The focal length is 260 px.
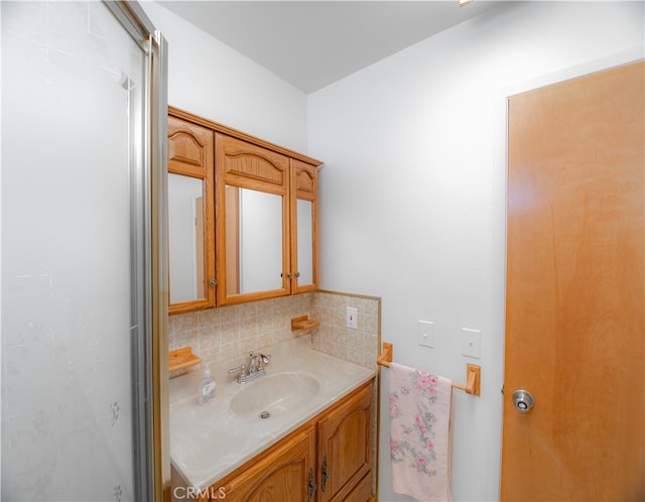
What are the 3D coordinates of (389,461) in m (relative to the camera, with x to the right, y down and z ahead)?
(0.37, 1.15, 1.44)

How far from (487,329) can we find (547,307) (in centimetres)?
24

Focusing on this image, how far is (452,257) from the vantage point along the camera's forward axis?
1235mm

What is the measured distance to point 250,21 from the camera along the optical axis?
1.23m

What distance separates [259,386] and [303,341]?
44 cm

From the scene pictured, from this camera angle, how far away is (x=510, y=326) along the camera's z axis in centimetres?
107

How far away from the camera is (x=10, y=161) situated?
0.39 meters

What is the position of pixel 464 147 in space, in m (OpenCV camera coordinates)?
(0.64, -0.47, 1.20)

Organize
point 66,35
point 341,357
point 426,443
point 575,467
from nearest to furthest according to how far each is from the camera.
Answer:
point 66,35 → point 575,467 → point 426,443 → point 341,357

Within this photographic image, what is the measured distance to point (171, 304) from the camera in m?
1.02

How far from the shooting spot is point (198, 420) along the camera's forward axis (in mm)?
1062

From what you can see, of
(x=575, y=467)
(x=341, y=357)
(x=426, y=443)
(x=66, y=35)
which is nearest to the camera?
(x=66, y=35)

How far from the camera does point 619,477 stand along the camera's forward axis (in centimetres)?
89

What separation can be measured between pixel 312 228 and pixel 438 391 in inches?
42.4

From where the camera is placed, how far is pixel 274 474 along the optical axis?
963mm

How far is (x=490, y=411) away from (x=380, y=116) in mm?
1544

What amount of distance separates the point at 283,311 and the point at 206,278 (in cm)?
65

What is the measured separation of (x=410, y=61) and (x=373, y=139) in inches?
15.9

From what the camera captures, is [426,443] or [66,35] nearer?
[66,35]

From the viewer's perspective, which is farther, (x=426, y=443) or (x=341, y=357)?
(x=341, y=357)

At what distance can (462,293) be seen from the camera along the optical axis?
1.21 metres

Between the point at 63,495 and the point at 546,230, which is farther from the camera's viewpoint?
the point at 546,230

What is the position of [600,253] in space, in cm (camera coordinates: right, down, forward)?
(96, 1, 91)
